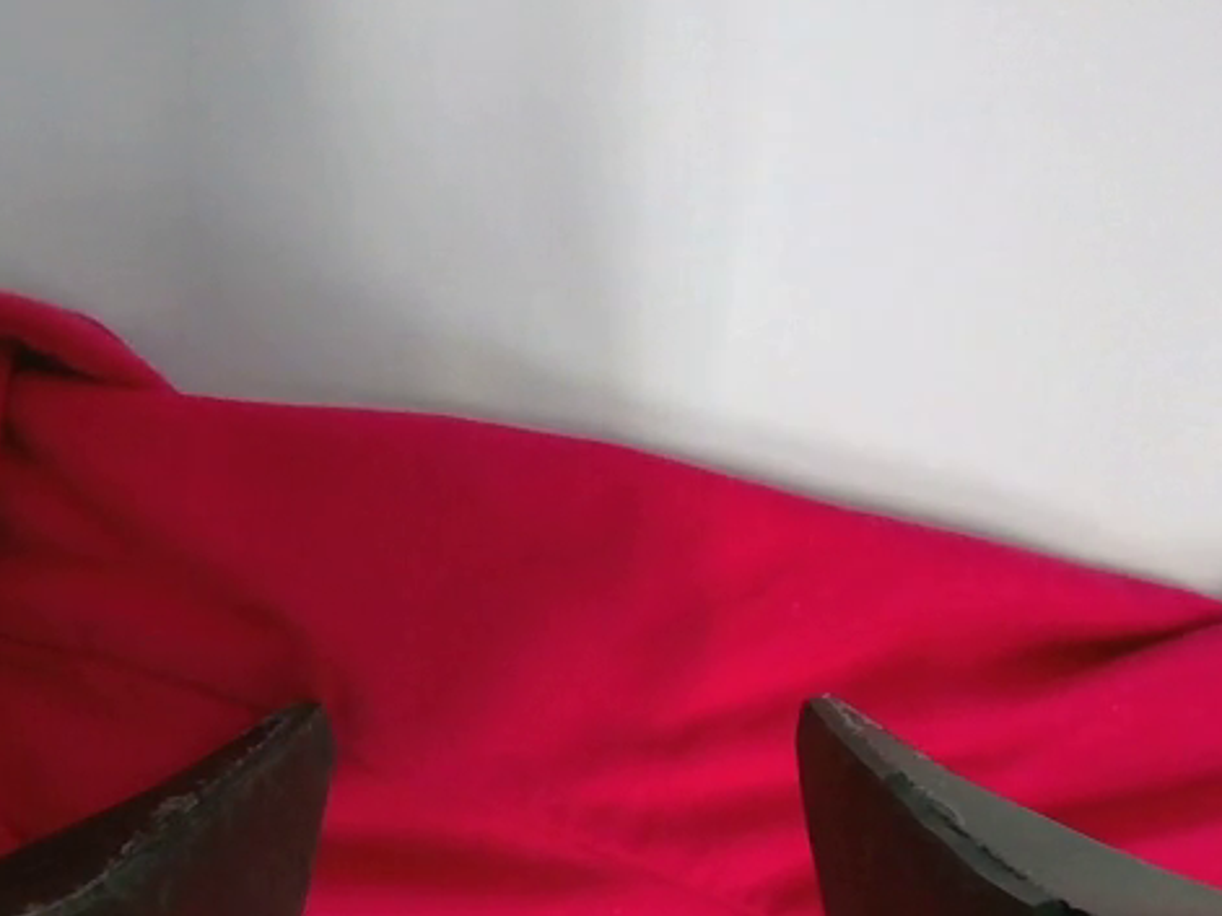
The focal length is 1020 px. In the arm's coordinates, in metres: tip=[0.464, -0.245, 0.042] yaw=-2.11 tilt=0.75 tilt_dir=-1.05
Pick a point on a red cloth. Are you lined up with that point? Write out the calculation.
Red cloth: pixel (32, 572)
Spot straight below the gripper: (517, 696)
Error right in the image: about -0.068 m
Error up in the image: about 0.027 m
Image right, in the arm's axes = (cos(yaw), sin(yaw)) = (cos(-2.11), sin(-2.11)) = (-0.513, -0.858)
Image up, in the arm's axes = (-sin(yaw), cos(yaw)) = (0.858, -0.513)
Move = error right * image right + error up * image up = -0.068 * (-0.513, -0.858) + 0.027 * (0.858, -0.513) = (0.058, 0.044) m
Goal = tip + move = (0.464, -0.245) + (0.058, 0.044) = (0.522, -0.201) m
Distance to move = sqrt(0.058^2 + 0.044^2) = 0.073 m
Lined up (within 0.02 m)? 0.073 >= 0.02, so no
